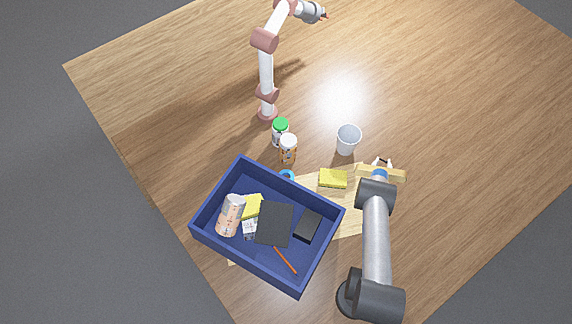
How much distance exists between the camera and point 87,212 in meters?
2.151

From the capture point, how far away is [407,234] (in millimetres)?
1424

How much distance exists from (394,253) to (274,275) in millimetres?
426

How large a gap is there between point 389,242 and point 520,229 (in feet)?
2.208

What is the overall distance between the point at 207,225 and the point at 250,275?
224 mm

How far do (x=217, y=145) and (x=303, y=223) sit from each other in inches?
17.79

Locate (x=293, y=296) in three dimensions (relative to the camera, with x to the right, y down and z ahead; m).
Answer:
(0.023, 0.411, 1.287)

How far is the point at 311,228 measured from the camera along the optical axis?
137.4 cm

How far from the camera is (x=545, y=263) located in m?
2.115

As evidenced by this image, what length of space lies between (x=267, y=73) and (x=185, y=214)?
552mm

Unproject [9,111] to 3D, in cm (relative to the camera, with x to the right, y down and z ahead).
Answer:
(-164.4, -30.1, 243.7)

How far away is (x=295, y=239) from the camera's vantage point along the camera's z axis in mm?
1397

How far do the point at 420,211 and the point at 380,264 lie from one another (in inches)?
21.68

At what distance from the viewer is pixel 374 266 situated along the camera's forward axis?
3.211 ft

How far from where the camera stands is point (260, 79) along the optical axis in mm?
1417

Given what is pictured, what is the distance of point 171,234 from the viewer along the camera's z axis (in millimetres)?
2111

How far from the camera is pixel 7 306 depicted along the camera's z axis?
1915 mm

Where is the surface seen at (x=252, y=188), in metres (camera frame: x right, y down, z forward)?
(-0.120, 0.095, 1.480)
